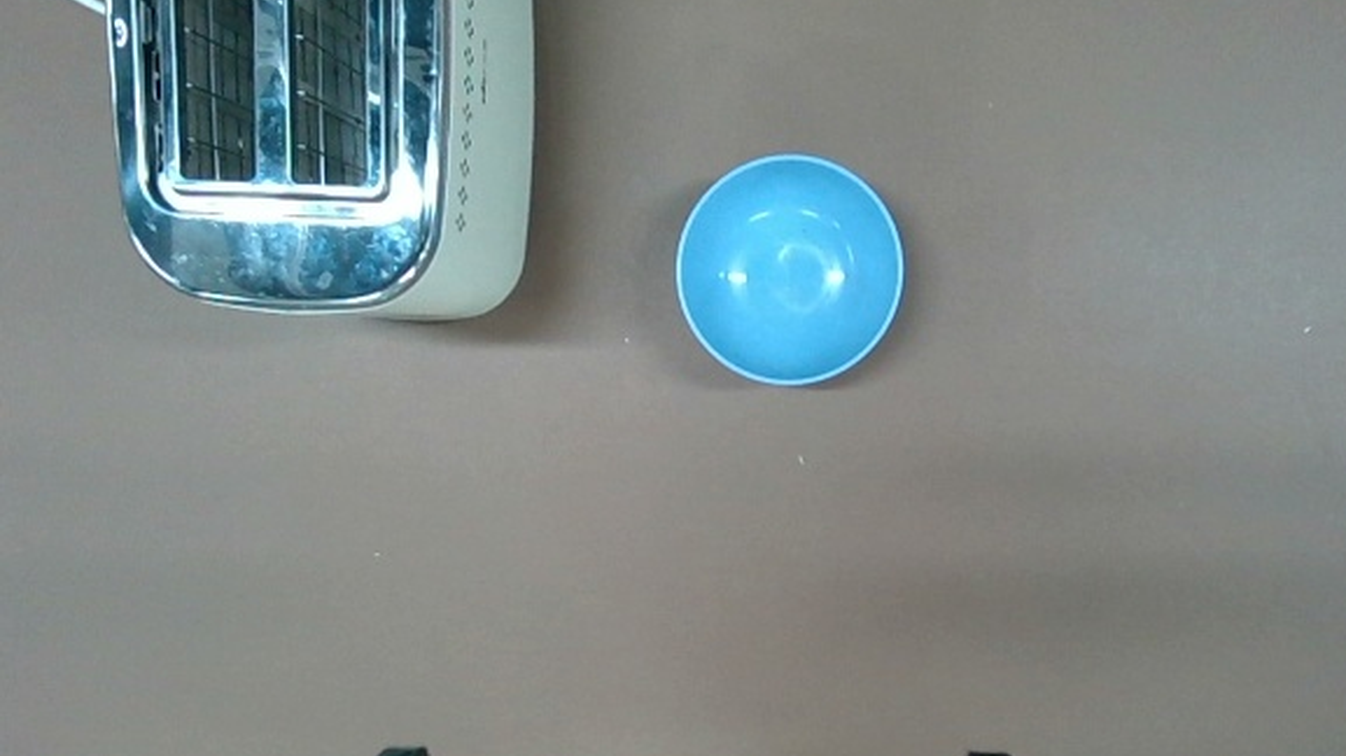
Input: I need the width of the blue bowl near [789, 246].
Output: 5.4 in
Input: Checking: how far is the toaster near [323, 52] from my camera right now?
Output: 17.1 in
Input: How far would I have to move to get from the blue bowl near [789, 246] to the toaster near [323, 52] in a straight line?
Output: 10.9 in
